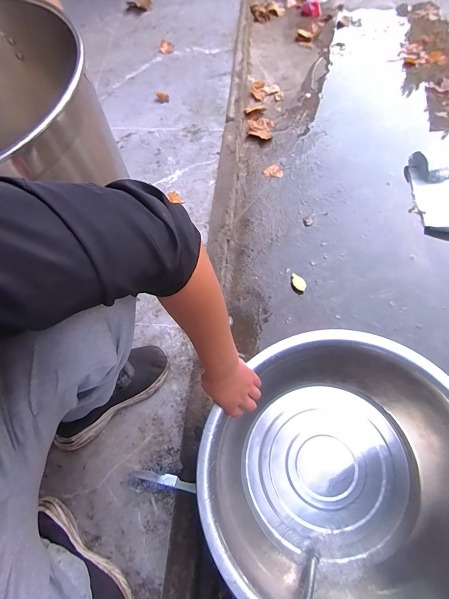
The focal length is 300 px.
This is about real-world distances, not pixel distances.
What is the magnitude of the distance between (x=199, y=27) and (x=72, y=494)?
62.25 inches

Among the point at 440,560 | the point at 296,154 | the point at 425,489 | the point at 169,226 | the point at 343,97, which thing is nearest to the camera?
the point at 169,226

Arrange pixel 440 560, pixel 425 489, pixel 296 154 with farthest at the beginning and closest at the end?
pixel 296 154 > pixel 425 489 > pixel 440 560

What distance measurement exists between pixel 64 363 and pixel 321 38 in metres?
1.627

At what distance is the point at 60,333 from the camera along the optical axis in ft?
0.874

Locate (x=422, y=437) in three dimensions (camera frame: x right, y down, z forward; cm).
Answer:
(40.9, 28.9, 59.9)

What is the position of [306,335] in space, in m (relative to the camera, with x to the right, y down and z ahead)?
(0.160, 0.075, 0.592)

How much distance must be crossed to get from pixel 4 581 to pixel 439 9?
2.176 m

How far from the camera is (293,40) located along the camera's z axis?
136.5cm

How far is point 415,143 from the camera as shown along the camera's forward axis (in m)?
1.068

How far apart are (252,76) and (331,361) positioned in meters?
1.161

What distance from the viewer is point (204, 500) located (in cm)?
47.5

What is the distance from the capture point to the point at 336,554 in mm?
547

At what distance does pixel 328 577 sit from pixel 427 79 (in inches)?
62.18

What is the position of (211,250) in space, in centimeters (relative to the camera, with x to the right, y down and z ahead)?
(-3.6, -12.1, 82.8)

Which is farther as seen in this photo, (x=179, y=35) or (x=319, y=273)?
(x=179, y=35)

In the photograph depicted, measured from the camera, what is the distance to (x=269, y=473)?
63.0cm

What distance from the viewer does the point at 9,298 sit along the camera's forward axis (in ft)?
0.612

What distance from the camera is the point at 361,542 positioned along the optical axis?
0.553 meters

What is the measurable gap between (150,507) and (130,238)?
1.857 feet

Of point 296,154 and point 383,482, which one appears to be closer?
point 383,482

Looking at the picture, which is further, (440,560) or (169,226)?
(440,560)

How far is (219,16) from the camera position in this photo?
129.0 centimetres
